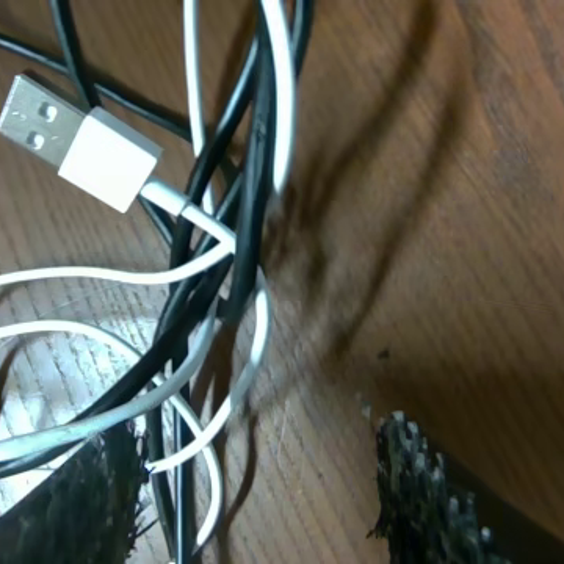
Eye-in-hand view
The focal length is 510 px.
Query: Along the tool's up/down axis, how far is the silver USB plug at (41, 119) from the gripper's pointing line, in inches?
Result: up by 2.3
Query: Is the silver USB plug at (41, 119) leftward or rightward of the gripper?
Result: left
